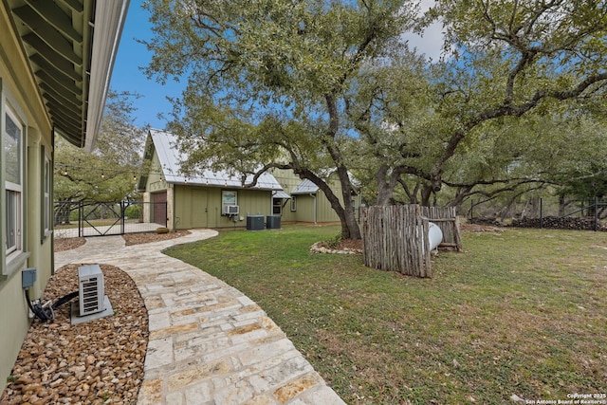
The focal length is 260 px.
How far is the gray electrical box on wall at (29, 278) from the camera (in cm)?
265.3
